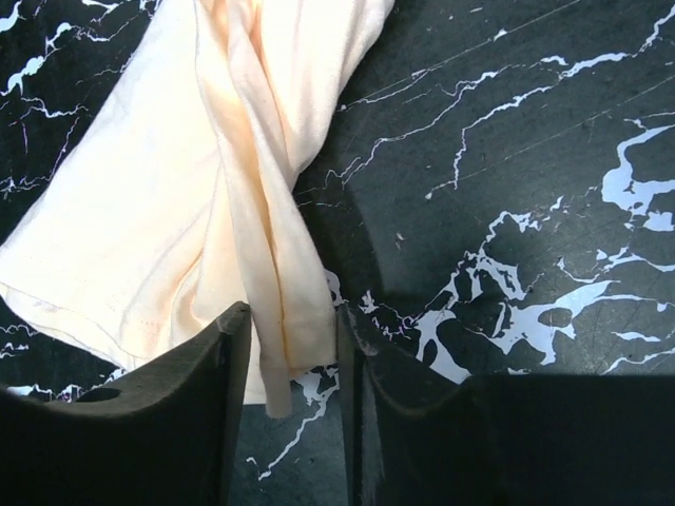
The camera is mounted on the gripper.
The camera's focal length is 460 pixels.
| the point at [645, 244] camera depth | 5.7 in |
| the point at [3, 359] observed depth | 9.3 in |
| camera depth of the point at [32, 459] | 1.4 in |
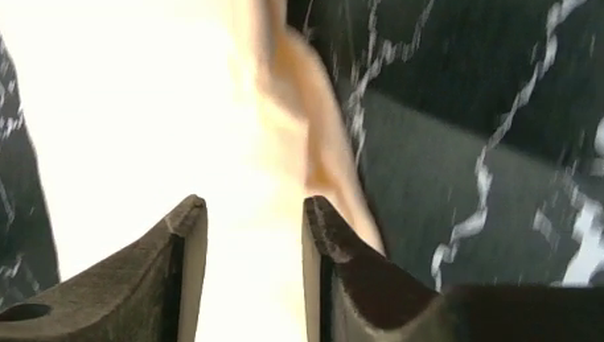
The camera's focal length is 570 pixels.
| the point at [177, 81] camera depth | 8.1 in |
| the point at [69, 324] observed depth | 2.5 in |
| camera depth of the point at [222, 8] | 7.2 in |
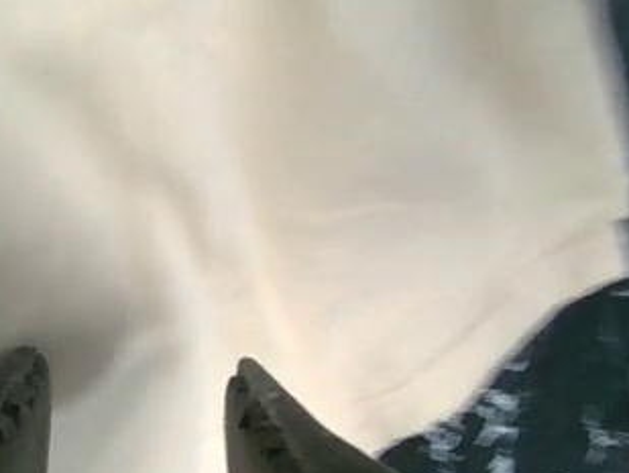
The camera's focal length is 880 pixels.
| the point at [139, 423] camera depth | 7.1 in |
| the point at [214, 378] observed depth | 7.4 in |
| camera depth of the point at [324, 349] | 8.2 in |
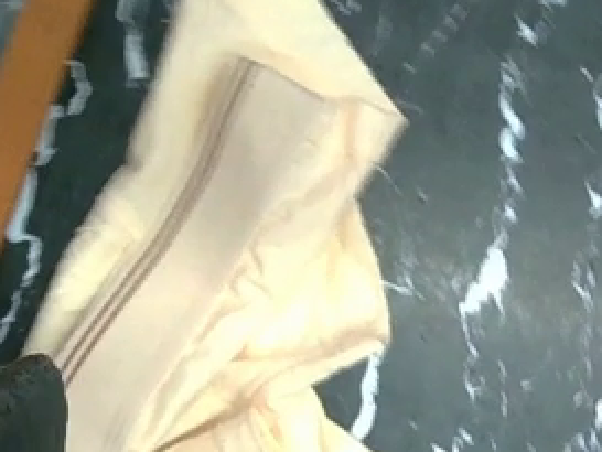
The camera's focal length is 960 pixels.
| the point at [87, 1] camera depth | 13.5 in |
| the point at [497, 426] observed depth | 14.1 in |
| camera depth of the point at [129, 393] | 12.7 in |
